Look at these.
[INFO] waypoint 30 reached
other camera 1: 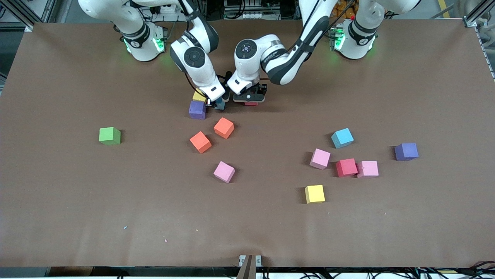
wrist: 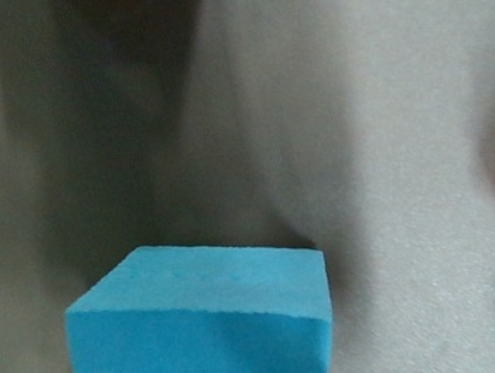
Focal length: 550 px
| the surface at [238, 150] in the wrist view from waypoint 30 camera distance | 17.8 centimeters. |
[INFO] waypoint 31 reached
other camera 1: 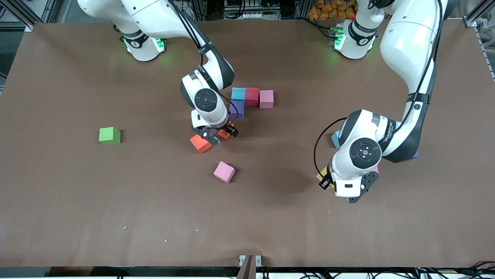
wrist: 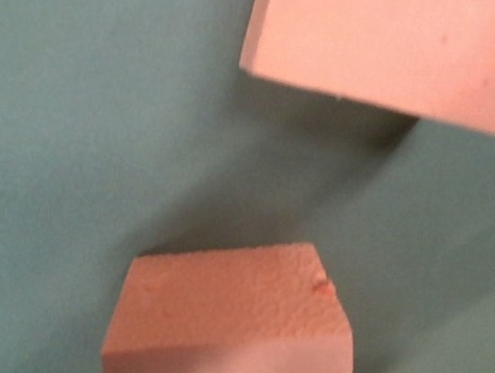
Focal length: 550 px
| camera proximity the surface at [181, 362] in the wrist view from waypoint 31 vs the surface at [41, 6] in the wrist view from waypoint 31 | The surface at [181, 362] in the wrist view from waypoint 31. |
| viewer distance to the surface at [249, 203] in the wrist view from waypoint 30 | 17.9 centimeters. |
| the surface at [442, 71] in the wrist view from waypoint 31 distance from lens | 11.4 centimeters. |
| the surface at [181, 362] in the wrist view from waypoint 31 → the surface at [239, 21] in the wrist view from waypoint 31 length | 9.9 centimeters. |
